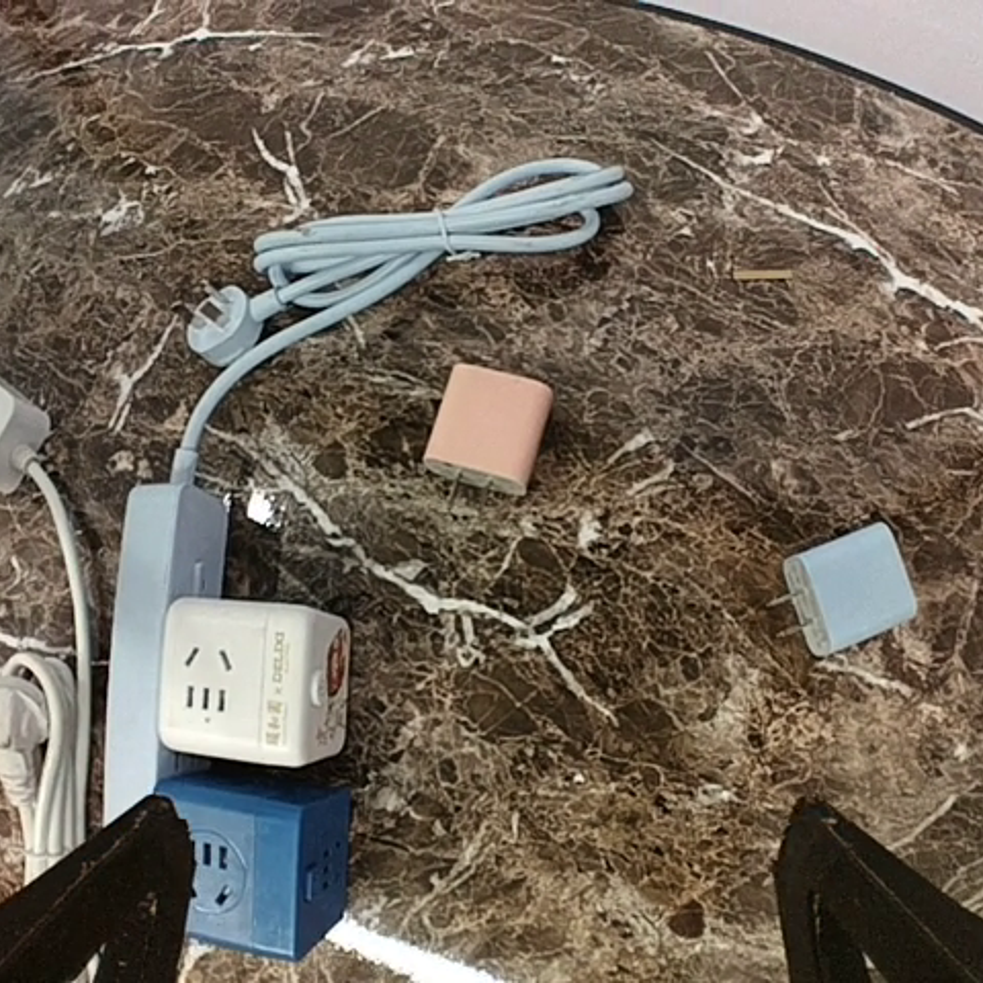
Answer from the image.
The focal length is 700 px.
Q1. Which lateral direction should the end effector move to line up with the plug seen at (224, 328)? Answer in JSON.
A1. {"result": "left"}

Q2. Gripper needs to line up with the small white adapter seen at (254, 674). Right or left? Answer in JSON.
A2. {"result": "left"}

Q3. Would the fingertips undershoot the level of the plug were the gripper moved 56 centimeters forward along its axis? Answer in JSON.
A3. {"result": false}

Q4. Image question: is the plug up or down from the small white adapter? Answer in JSON.
A4. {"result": "up"}

